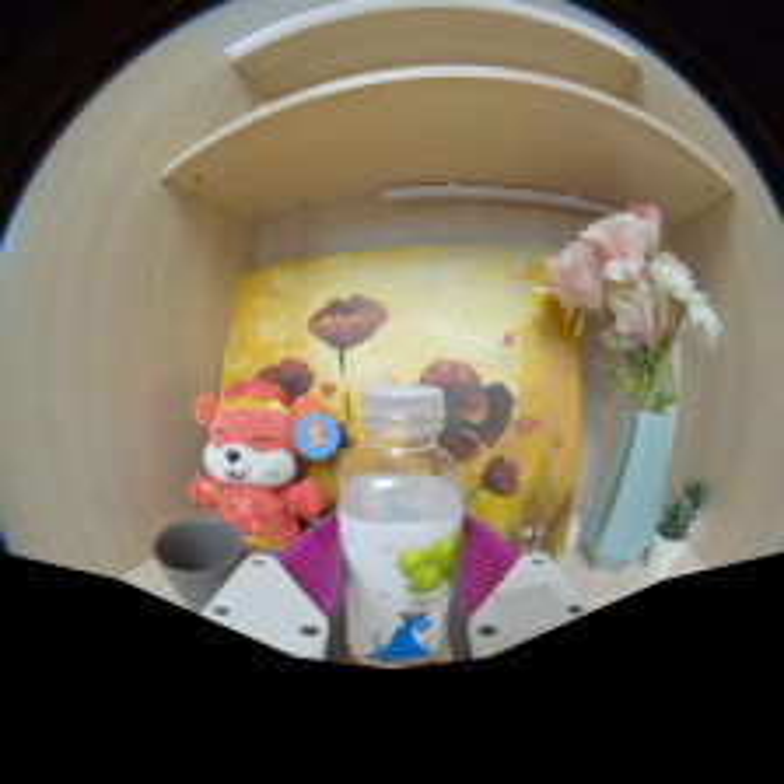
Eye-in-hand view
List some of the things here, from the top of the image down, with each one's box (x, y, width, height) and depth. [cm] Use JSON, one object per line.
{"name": "yellow floral painting", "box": [220, 245, 361, 311], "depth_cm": 34.7}
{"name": "red plush toy", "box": [186, 382, 140, 171], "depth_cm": 28.5}
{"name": "light blue vase", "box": [581, 410, 87, 164], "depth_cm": 23.8}
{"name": "gray cup", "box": [154, 518, 91, 94], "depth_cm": 21.6}

